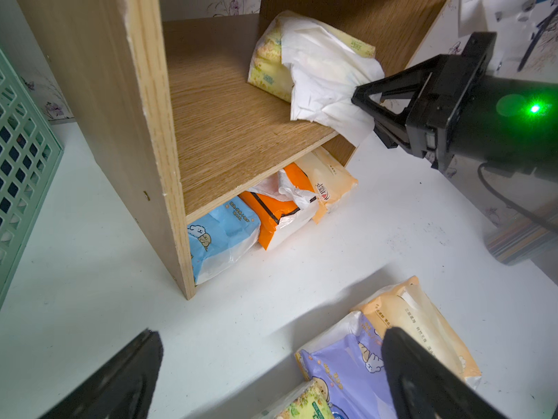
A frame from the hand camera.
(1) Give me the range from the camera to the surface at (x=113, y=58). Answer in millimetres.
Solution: 89 millimetres.
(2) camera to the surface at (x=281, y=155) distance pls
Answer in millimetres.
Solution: 224 millimetres.
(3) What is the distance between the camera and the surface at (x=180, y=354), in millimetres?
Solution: 265 millimetres.
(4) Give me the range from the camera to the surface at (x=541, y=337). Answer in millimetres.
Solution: 400 millimetres.
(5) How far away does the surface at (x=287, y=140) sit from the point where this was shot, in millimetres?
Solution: 237 millimetres.
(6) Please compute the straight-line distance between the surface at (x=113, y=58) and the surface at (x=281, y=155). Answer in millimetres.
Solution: 151 millimetres.
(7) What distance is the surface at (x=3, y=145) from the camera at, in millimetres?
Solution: 253 millimetres.
